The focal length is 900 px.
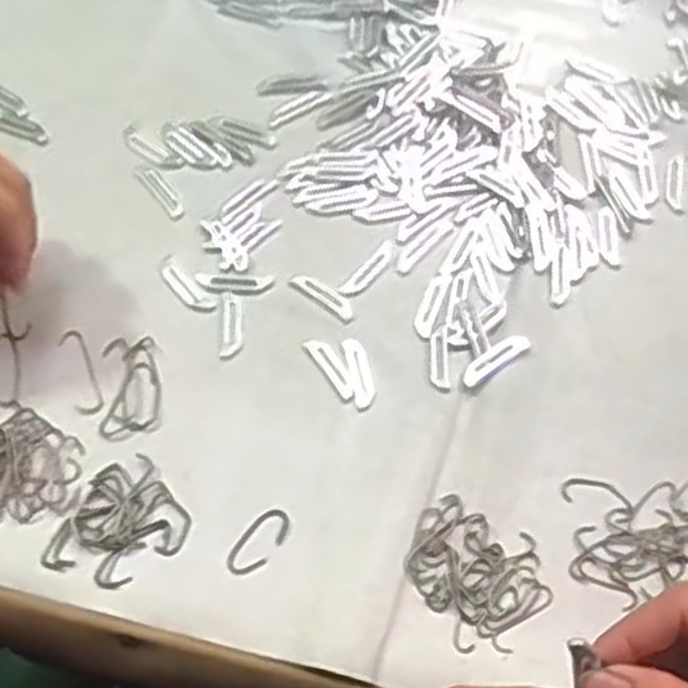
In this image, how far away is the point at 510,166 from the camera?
544 millimetres

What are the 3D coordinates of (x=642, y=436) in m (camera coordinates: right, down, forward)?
(0.156, 0.048, 0.458)

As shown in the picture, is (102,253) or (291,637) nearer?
(291,637)

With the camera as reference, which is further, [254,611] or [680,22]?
[680,22]

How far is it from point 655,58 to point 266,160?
0.809 ft

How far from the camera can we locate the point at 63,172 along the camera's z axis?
1.866ft

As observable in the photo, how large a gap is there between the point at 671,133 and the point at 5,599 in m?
0.449

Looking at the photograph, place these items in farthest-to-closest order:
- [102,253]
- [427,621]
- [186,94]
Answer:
1. [186,94]
2. [102,253]
3. [427,621]

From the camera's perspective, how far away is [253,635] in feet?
1.381

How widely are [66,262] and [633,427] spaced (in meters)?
0.318

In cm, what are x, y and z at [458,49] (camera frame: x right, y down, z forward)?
(7.3, -17.2, 59.4)

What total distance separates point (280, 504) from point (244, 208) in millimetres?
181

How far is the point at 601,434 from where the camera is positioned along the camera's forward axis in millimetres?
461

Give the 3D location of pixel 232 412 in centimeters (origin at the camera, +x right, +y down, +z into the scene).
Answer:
(-5.6, 3.9, 48.6)

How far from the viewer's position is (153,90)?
0.602m

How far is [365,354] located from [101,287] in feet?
0.484

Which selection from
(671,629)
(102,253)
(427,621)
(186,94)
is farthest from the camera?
(186,94)

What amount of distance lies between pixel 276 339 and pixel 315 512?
0.100 m

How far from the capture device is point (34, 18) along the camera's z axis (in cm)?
63.8

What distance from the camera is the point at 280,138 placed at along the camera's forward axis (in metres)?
0.578

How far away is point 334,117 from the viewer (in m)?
0.581

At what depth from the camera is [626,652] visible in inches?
10.77
